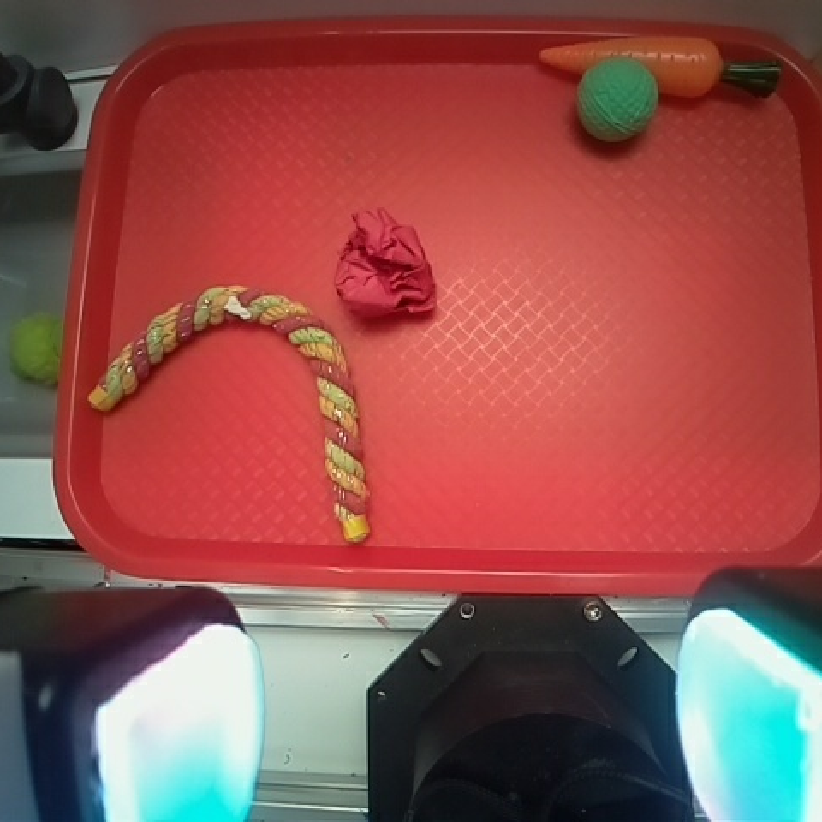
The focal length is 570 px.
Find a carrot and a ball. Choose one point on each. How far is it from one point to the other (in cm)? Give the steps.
Carrot: pixel (656, 65), depth ≈ 29.0 cm
Ball: pixel (617, 100), depth ≈ 28.3 cm
Difference in the image plane ≈ 3.4 cm
Depth difference = 29.0 − 28.3 = 0.7 cm
Total distance = √(difference in the image plane² + depth difference²) = √(3.4² + 0.7²) = 3.5 cm
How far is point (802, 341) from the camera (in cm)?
29.5
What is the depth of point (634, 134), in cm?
29.5
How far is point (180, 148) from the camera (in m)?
0.309
